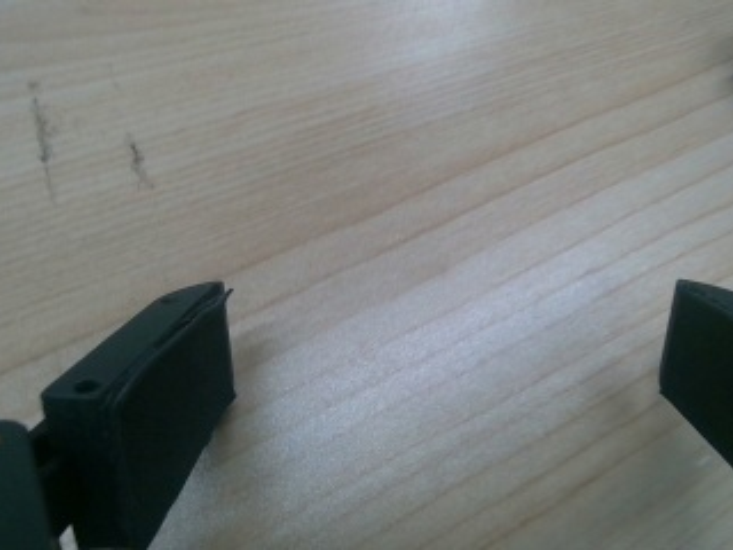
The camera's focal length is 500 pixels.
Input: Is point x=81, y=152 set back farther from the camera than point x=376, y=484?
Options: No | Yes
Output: Yes
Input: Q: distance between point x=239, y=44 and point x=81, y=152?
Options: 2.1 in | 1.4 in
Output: 2.1 in
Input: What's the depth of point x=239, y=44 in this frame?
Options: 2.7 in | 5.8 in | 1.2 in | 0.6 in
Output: 5.8 in
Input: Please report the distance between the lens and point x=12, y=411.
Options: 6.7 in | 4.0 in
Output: 4.0 in
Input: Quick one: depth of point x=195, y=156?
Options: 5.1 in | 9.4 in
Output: 5.1 in
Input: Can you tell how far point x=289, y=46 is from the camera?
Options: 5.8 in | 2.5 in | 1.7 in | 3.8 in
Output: 5.8 in
